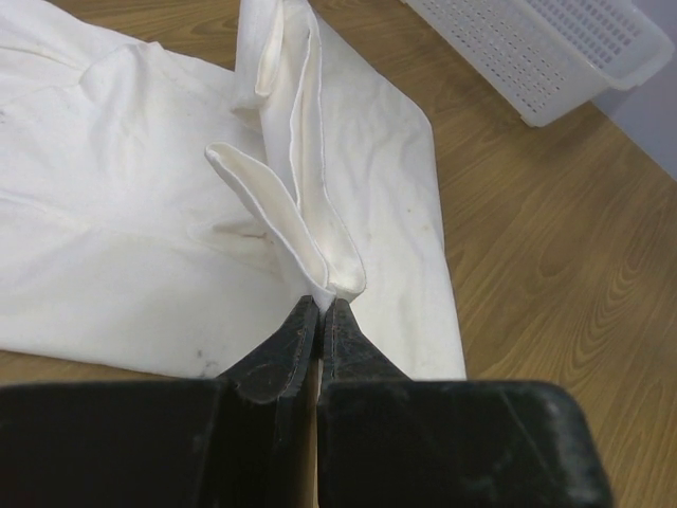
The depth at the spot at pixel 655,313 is 425 mm.
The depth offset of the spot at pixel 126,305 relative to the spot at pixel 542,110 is -251 mm.
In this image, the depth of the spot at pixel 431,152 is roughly 403 mm.
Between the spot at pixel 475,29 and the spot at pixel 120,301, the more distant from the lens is the spot at pixel 475,29.
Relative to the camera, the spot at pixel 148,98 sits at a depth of 314 mm.
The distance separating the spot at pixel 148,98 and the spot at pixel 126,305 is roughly 170 mm.
